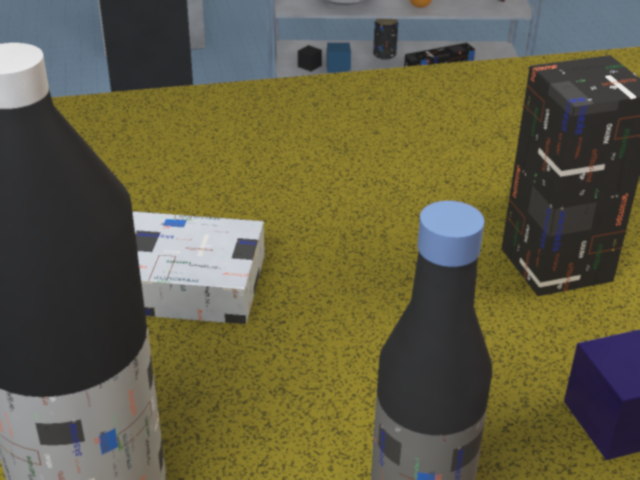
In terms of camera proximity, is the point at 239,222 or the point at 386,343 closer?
the point at 386,343

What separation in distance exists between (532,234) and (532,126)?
8.8cm

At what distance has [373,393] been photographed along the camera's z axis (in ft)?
2.222

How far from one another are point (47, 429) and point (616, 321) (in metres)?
0.458

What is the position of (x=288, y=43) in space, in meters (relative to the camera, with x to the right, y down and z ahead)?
(-0.085, -0.533, 2.583)

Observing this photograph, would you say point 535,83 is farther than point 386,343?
Yes

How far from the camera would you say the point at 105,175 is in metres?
0.439

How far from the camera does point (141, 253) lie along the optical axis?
29.41 inches

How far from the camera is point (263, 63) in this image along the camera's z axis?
2868 mm

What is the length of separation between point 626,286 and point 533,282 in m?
0.079

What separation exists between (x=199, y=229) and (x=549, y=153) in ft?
0.926

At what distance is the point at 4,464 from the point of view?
20.01 inches

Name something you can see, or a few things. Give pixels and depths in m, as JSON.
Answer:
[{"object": "box", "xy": [573, 173], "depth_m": 0.701}]

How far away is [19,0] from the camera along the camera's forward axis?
10.627 ft

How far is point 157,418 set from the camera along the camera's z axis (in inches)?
20.92

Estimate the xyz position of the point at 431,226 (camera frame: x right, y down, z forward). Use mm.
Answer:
(52, -6, 444)

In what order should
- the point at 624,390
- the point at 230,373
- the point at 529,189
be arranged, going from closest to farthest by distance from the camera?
1. the point at 624,390
2. the point at 230,373
3. the point at 529,189

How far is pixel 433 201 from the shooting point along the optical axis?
0.877 meters
